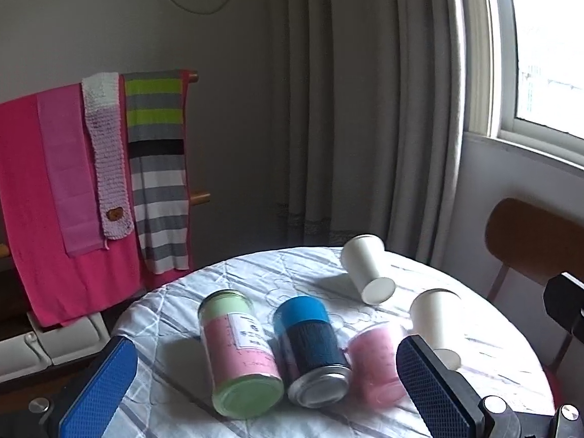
With the white paper cup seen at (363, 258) as the fixed target, is the green-and-pink can seen at (247, 384) moved down or up in the image? Answer: Up
Does the green-and-pink can seen at (247, 384) have a width larger than 4 centimeters? (Y/N) Answer: Y
Camera-relative depth: does the blue-and-black can seen at (317, 366) move closer or farther to get to the white paper cup? Answer: Farther
To get to the green-and-pink can seen at (247, 384), which way along the depth axis does the white paper cup move, closer to the camera or farther from it? Answer: Closer
in the image, relative to the green-and-pink can seen at (247, 384), is the white paper cup left or right? Answer: Right
If the robot picked up the white paper cup, which way would it have to carry it in the image to reach the blue-and-black can seen at (317, 366), down or up? Answer: Down
